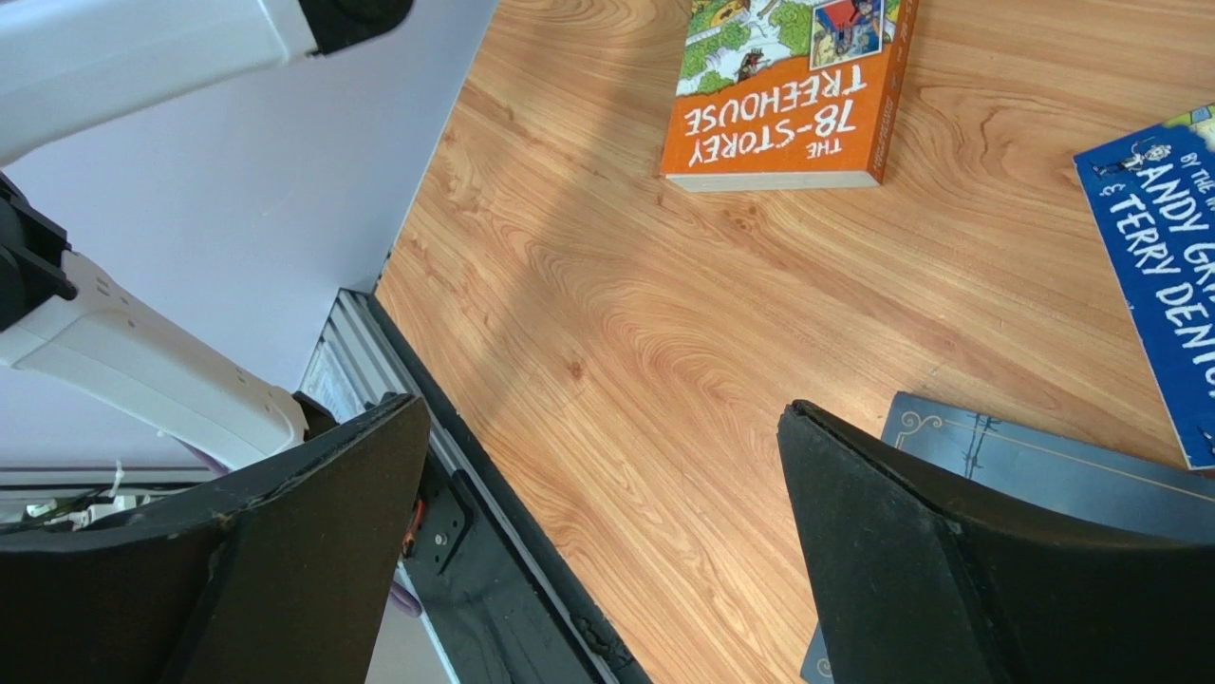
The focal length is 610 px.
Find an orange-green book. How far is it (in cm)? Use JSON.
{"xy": [794, 63], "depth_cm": 34.8}
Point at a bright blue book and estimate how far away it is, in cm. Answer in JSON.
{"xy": [1145, 174], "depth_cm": 23.6}
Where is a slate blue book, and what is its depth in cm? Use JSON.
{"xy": [1115, 490], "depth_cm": 23.3}
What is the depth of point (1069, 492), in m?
0.243
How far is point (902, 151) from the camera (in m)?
0.326
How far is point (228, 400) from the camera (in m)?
0.420
